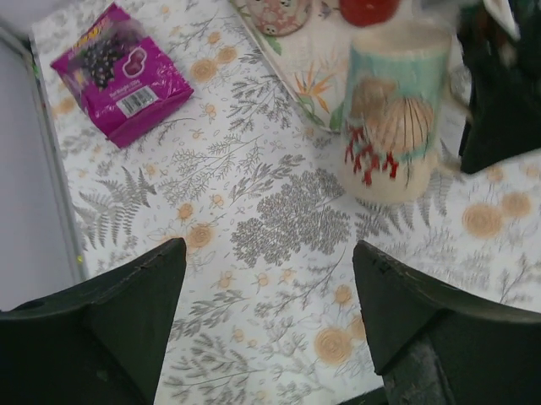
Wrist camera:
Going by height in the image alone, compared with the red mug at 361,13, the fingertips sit lower.
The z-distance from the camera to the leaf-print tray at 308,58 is 444 millimetres.
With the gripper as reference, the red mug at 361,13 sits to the right.
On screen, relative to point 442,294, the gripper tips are higher.
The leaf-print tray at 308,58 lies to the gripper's right.
